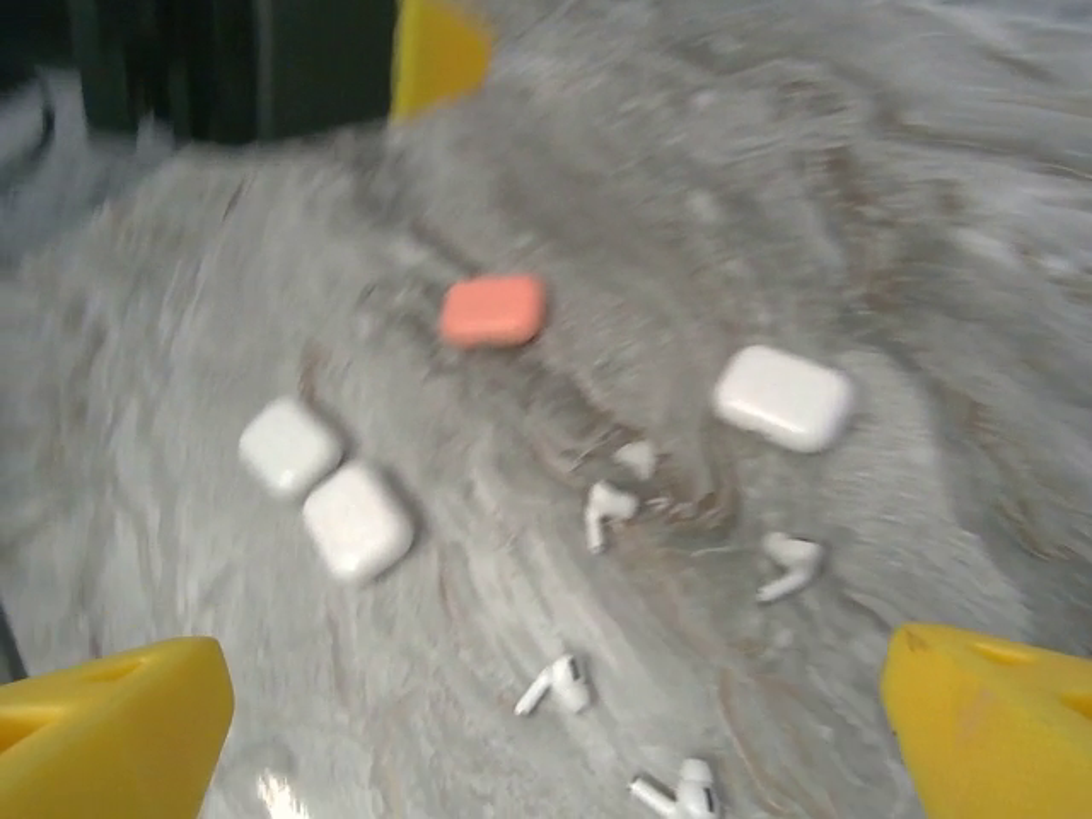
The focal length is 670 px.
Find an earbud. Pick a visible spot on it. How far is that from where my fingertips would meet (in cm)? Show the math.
Where the fingertips would meet: at (555, 662), depth ≈ 9.3 cm
Earbud: at (797, 555), depth ≈ 27.5 cm
Forward = object depth - fingertip depth = 27.5 - 9.3 = 18.2 cm
Right of the fingertips ≈ 10.2 cm
Down from the fingertips ≈ 2.5 cm
Straight-line distance = sqrt(forward^2 + right^2 + down^2) = sqrt(18.2^2 + 10.2^2 + 2.5^2) = 21.0 cm
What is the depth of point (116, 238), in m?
0.544
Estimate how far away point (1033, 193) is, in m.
0.363
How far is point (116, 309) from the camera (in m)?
0.490
